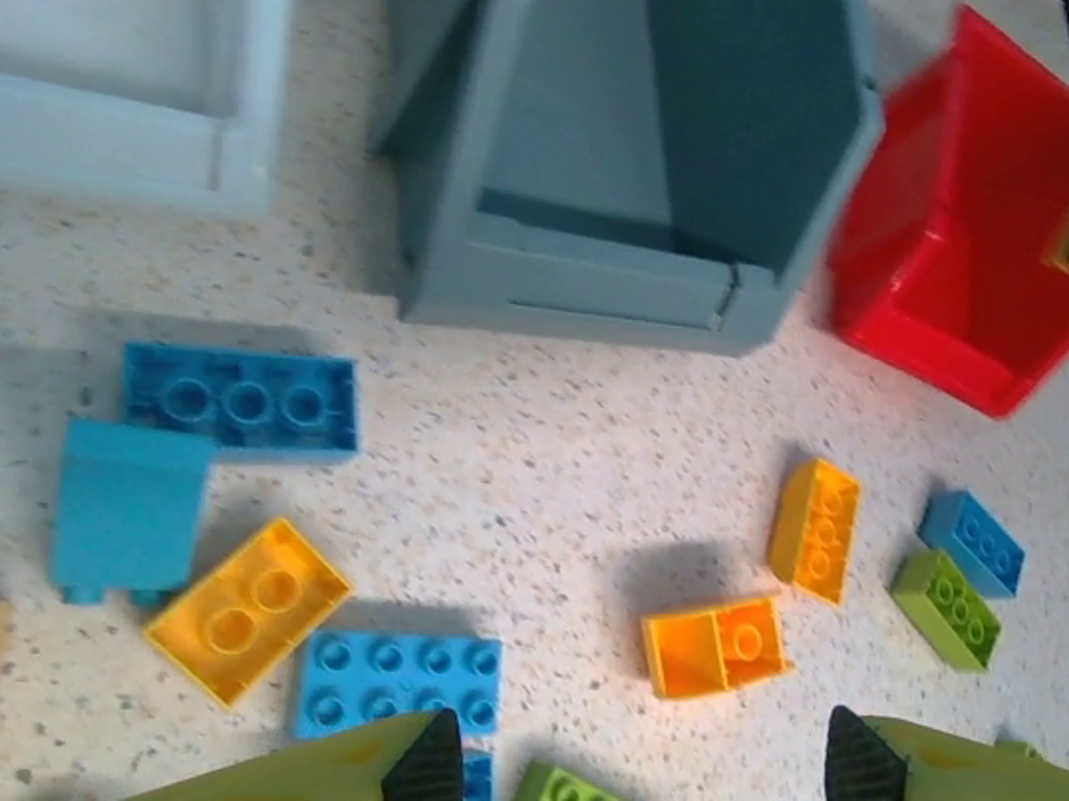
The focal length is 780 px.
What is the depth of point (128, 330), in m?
0.235
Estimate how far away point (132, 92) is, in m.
0.247
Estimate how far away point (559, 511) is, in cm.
30.8
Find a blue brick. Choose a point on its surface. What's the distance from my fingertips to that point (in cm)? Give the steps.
Where the fingertips would meet: at (646, 754), depth ≈ 9.3 cm
Blue brick: at (267, 406), depth ≈ 23.3 cm
Ahead = object depth - fingertip depth = 23.3 - 9.3 = 14.0 cm
Right of the fingertips ≈ -11.3 cm
Down from the fingertips ≈ -5.3 cm
Distance = sqrt(ahead^2 + right^2 + down^2) = sqrt(14.0^2 + (-11.3)^2 + (-5.3)^2) = 18.8 cm
